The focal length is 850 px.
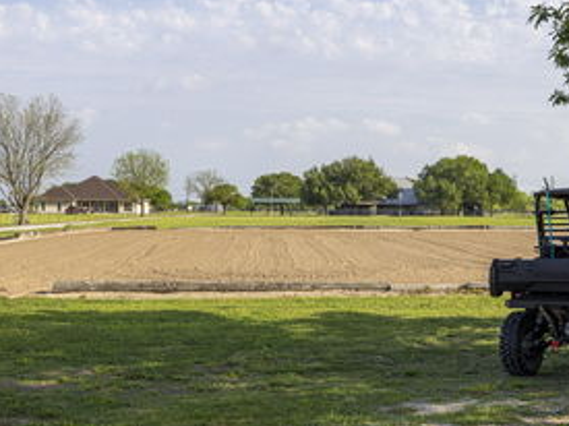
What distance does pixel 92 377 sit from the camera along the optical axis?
38.3 feet

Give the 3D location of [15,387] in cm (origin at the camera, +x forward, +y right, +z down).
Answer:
(1103, -330, 214)

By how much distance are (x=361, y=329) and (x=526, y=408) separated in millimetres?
6871

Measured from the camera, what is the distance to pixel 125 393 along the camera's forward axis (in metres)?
10.6

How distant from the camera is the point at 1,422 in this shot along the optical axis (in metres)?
9.15

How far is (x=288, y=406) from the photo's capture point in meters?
9.58

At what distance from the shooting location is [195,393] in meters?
10.6

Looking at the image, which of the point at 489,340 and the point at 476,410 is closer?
the point at 476,410

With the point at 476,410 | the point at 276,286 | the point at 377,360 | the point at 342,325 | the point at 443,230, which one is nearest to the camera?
the point at 476,410

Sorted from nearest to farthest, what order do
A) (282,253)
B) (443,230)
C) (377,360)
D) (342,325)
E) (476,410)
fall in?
(476,410), (377,360), (342,325), (282,253), (443,230)

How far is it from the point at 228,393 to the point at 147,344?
4.29 m

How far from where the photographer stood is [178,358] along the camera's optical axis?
13086 millimetres

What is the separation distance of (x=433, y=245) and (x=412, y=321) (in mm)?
32750

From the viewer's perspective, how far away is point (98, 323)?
1706 cm

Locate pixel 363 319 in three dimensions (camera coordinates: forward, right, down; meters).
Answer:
(17.43, 1.63, 2.16)

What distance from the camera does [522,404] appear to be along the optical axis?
31.2 feet

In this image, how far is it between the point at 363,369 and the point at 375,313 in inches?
249

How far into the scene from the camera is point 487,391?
406 inches

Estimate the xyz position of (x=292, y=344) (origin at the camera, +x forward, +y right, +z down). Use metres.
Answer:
(14.43, 0.16, 2.19)

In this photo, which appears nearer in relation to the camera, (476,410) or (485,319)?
(476,410)

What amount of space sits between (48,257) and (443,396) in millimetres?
30316

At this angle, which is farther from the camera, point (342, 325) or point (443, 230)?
point (443, 230)

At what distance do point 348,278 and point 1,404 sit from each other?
57.3 feet
